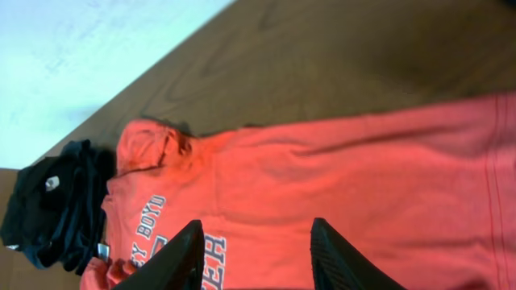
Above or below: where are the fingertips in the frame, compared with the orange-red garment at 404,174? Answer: Below.
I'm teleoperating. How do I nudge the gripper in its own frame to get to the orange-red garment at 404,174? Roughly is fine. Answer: 6 in right, 3 in down and 7 in forward.
